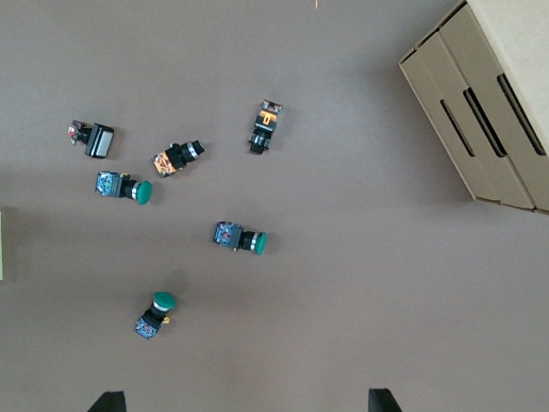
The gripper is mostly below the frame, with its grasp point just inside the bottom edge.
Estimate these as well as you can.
how far to the cardboard box at (514, 66) from the fingertips
Use centimeters. Use a full sentence.

From the end effector fingertips to the cardboard box at (514, 66) it is 38.2 cm.

